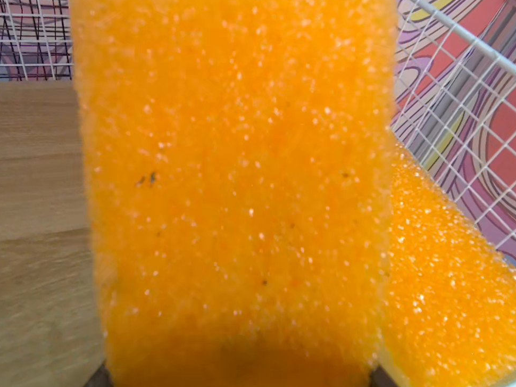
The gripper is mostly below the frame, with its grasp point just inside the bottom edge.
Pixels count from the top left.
Say whether I should move up or down, in my camera's view, to point at the orange sponge near (234,64). -> Up.
